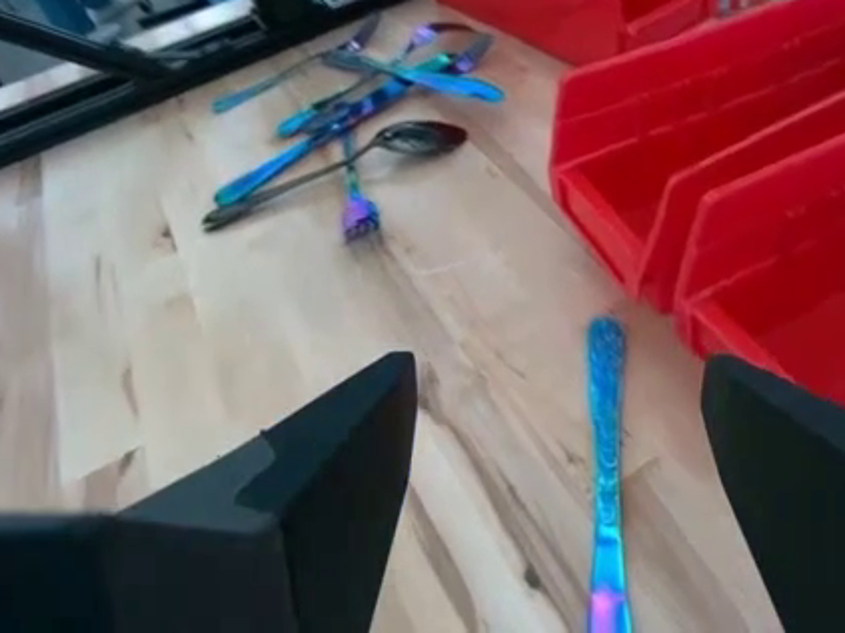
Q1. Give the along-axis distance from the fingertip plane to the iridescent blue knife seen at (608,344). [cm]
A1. 20.7 cm along the approach axis.

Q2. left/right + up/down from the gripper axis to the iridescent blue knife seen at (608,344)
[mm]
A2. Move the gripper 43 mm to the right and 99 mm down.

